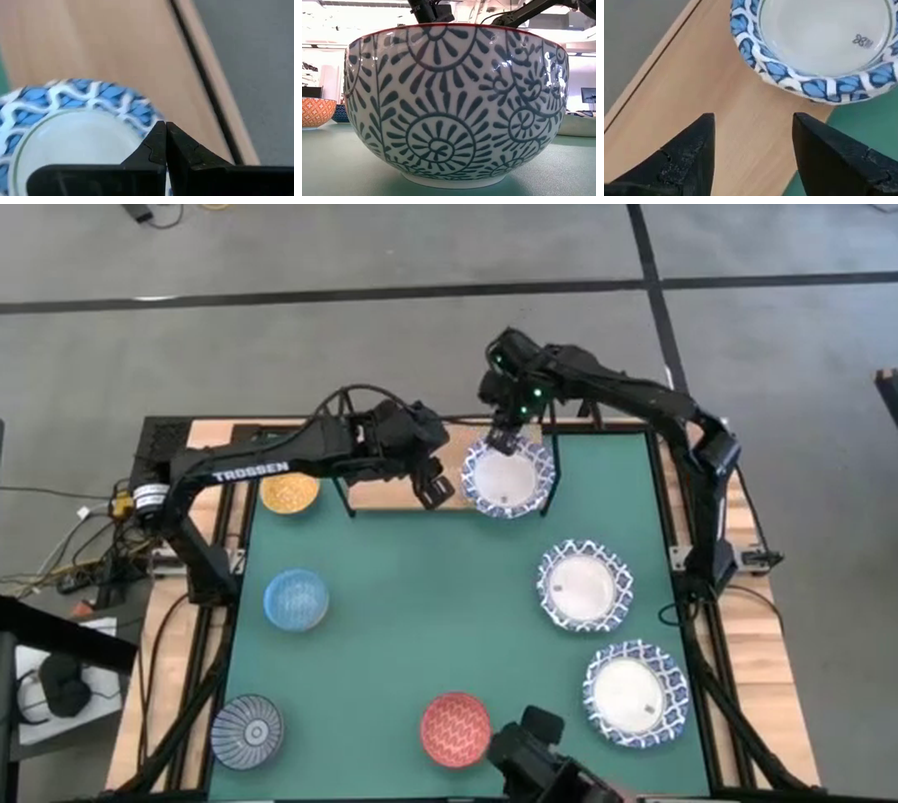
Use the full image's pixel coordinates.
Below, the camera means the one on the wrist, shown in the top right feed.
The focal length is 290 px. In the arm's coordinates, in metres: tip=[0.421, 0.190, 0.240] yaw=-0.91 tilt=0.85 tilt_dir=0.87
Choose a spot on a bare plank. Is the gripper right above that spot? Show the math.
Bare plank: pixel (734, 118)
Going straight down, the gripper lands at: (785, 186)
Error right in the image ≈ -0.048 m
Error up in the image ≈ 0.069 m
Image right, in the arm's axes = (cos(yaw), sin(yaw)) = (cos(-0.91), sin(-0.91)) = (0.614, -0.790)
Image up, in the arm's axes = (-sin(yaw), cos(yaw)) = (0.790, 0.614)
Move = error right · image right + error up · image up = -0.048 · (0.614, -0.790) + 0.069 · (0.790, 0.614) = (0.025, 0.080) m
Goal = tip + move = (0.421, 0.190) + (0.025, 0.080) = (0.446, 0.270) m
Length of the move = √(0.025² + 0.080²) = 0.084 m
Lined up (within 0.02 m)? 0.084 ≥ 0.02, so no
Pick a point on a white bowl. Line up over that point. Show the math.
White bowl: pixel (838, 14)
Going straight down, the gripper lands at: (785, 186)
Error right in the image ≈ 0.071 m
Error up in the image ≈ 0.163 m
Image right, in the arm's axes = (cos(yaw), sin(yaw)) = (cos(-0.91), sin(-0.91)) = (0.614, -0.790)
Image up, in the arm's axes = (-sin(yaw), cos(yaw)) = (0.790, 0.614)
Move = error right · image right + error up · image up = 0.071 · (0.614, -0.790) + 0.163 · (0.790, 0.614) = (0.172, 0.044) m
Goal = tip + move = (0.421, 0.190) + (0.172, 0.044) = (0.593, 0.234) m
Length of the move = √(0.172² + 0.044²) = 0.178 m
Lined up already (within 0.02 m)? 0.178 ≥ 0.02, so no
